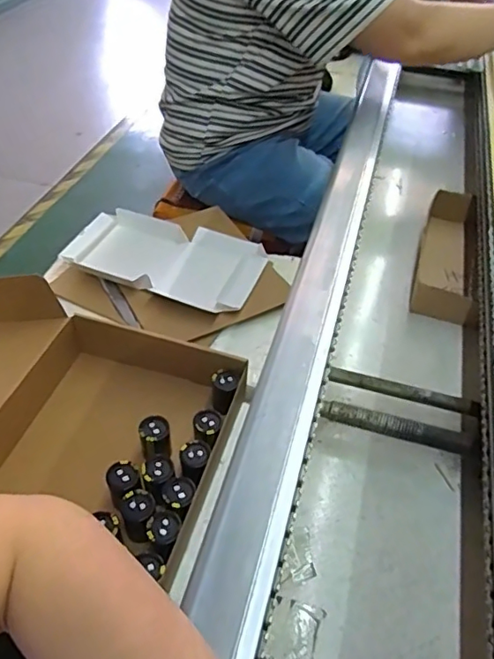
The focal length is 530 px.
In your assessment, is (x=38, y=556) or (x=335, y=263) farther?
(x=335, y=263)

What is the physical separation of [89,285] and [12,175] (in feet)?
5.01

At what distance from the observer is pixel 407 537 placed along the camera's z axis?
17.84 inches

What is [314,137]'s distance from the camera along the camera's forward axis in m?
1.18

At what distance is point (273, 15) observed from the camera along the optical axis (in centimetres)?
84.7

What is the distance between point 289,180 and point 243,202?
10.3 centimetres

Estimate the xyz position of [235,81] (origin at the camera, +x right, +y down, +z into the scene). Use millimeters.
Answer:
(-19, -435, 952)

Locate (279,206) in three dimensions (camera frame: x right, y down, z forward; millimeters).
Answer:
(60, -227, 992)

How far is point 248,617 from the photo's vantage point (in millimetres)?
301

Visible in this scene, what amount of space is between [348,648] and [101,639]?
0.739ft

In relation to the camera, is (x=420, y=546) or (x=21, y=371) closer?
(x=420, y=546)

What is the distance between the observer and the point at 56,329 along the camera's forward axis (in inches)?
26.97

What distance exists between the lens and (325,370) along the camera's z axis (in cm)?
44.7

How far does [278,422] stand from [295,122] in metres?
0.82

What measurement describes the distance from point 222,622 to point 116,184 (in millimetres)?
2179

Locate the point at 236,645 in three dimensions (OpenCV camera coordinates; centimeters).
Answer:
(-0.6, 17.4, 29.1)

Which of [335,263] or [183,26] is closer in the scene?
[335,263]

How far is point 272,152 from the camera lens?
999 millimetres

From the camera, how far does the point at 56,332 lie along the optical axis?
0.68 metres

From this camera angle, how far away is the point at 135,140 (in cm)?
231.6

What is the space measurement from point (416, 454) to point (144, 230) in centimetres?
59.9

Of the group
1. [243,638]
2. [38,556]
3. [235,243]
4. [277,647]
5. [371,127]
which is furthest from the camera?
[235,243]

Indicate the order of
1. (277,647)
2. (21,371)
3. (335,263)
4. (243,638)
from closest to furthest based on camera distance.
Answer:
(243,638) → (277,647) → (335,263) → (21,371)
